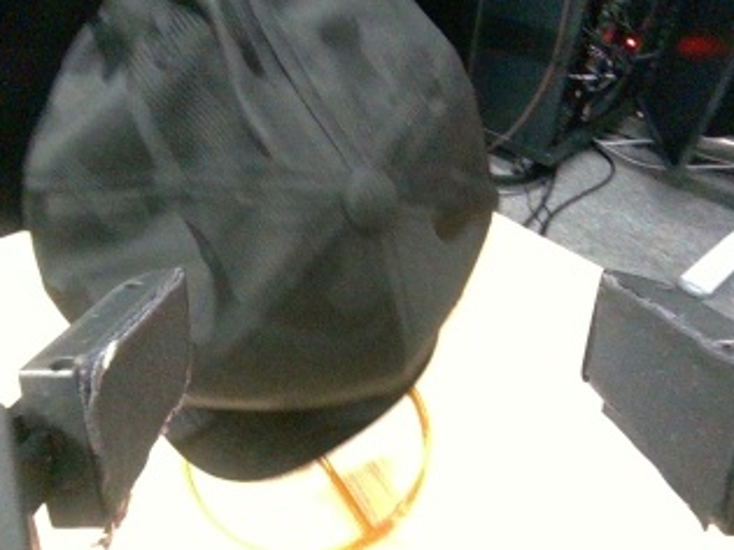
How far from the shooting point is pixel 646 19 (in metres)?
1.699

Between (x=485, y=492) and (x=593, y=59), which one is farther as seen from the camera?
(x=593, y=59)

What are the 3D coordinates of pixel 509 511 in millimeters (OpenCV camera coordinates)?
(81, 135, 293)

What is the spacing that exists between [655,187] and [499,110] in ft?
1.957

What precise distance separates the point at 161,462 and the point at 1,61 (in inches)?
31.76

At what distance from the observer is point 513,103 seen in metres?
1.505

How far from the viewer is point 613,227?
152.7cm

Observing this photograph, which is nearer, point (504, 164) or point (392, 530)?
point (392, 530)

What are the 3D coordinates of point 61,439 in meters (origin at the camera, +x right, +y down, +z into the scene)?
(-0.038, 0.021, 0.061)

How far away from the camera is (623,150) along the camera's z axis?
1.864 m

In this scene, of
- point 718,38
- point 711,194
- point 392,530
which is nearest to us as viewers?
point 392,530

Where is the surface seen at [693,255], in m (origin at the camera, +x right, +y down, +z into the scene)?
(0.888, -0.054, 1.431)

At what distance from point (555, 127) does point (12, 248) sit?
147.9 cm

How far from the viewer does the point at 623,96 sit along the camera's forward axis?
1.851 metres

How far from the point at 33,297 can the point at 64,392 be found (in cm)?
43.6

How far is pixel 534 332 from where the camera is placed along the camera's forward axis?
0.396 metres

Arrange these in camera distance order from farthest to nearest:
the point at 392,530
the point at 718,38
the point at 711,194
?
the point at 711,194 > the point at 718,38 > the point at 392,530

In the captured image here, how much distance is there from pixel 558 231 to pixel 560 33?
0.533m

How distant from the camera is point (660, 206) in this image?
1.608m

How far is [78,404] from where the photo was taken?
0.060m

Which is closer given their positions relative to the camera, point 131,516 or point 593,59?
point 131,516

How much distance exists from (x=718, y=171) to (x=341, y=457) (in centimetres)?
193.2

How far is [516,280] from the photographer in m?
0.440
